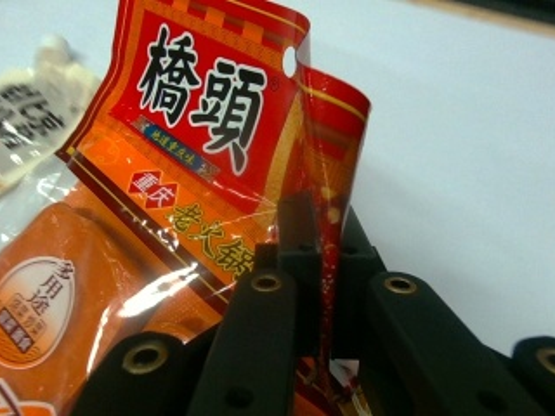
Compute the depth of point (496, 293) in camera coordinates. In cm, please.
17.6
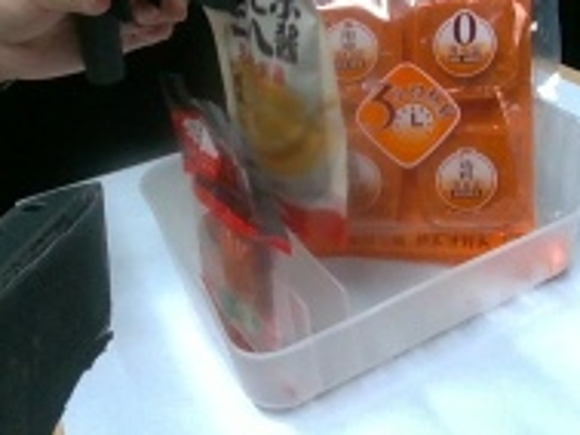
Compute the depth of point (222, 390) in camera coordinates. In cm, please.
36.8
